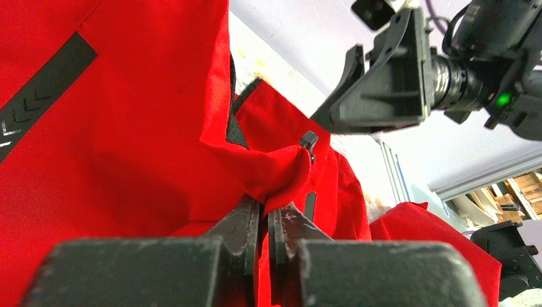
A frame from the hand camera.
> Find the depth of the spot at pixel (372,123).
9.0 inches
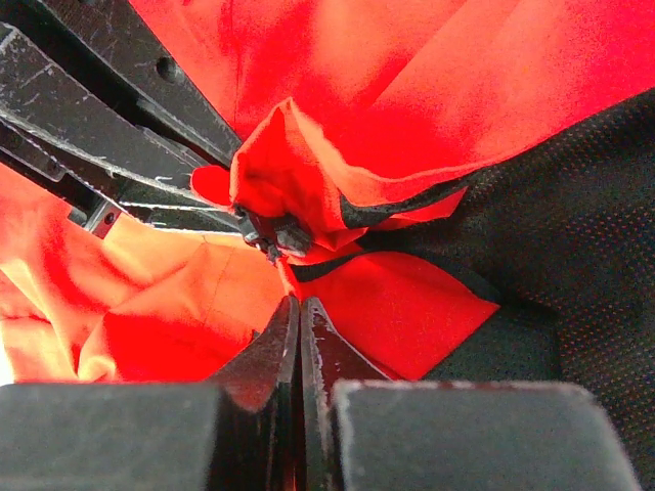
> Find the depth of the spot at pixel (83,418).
1.2 inches
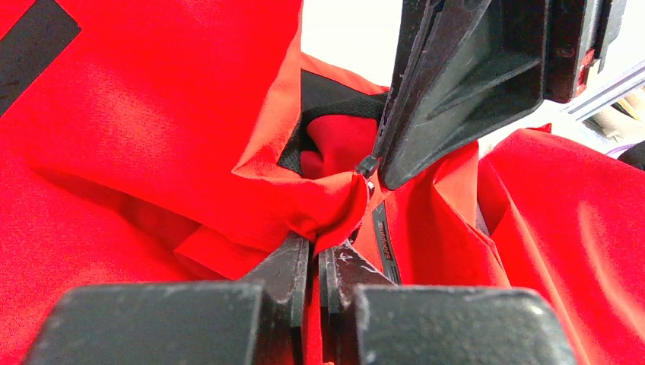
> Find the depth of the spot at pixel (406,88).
5.1 inches
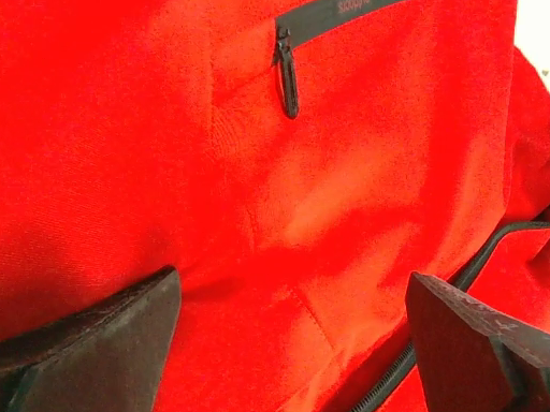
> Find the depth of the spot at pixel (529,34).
15.1 inches
